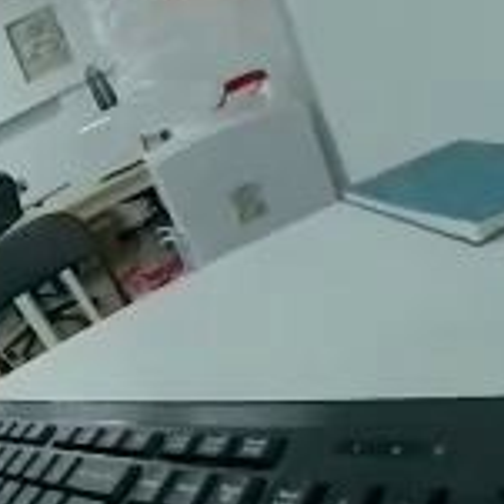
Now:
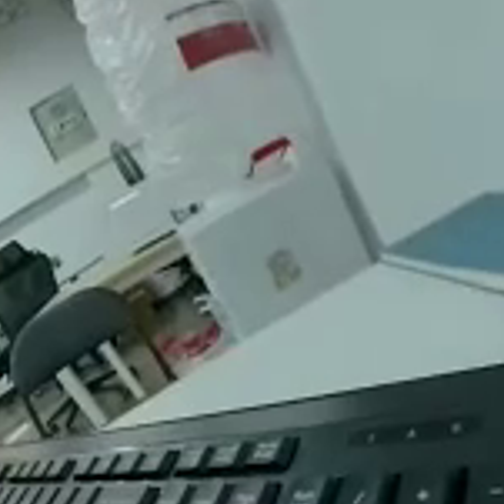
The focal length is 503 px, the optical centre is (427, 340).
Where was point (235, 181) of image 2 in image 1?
[206, 111]
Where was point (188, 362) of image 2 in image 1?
[148, 293]
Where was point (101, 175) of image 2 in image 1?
[74, 98]
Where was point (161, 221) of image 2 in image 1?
[130, 148]
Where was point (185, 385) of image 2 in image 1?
[141, 312]
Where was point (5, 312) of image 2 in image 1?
out of view
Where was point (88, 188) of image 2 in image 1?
[59, 111]
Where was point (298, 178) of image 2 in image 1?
[272, 112]
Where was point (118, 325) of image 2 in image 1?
[81, 253]
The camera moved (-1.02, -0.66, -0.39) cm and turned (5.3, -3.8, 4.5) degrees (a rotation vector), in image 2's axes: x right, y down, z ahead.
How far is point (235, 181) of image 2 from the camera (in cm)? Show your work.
In image 1: (206, 111)
Lens distortion: too large to triangulate
Depth by eye ≈ 84.9 cm
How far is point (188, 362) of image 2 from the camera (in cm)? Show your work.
In image 1: (148, 293)
Lens distortion: too large to triangulate
Depth by eye ≈ 143.9 cm
